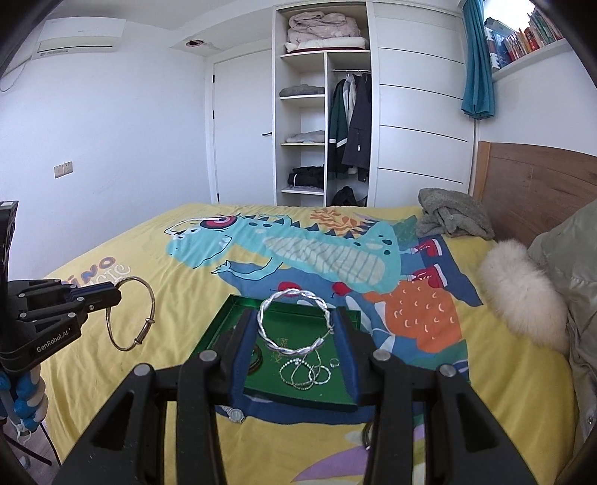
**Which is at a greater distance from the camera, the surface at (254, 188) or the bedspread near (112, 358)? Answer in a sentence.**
The surface at (254, 188) is the farther one.

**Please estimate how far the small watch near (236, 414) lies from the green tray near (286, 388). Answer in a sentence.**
They're about 9.7 cm apart.

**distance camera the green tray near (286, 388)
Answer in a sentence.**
I'd say 33.9 cm.

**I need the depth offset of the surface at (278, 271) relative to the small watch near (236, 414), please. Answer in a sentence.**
The gap is 37.4 cm.

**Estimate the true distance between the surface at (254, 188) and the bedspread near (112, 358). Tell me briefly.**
Straight line: 228.6 cm.

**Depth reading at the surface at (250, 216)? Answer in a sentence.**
The surface at (250, 216) sits about 112.6 cm away.

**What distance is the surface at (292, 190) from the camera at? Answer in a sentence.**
I'd estimate 177.2 cm.

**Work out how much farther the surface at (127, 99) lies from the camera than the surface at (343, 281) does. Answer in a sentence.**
It's 66.5 cm deeper.

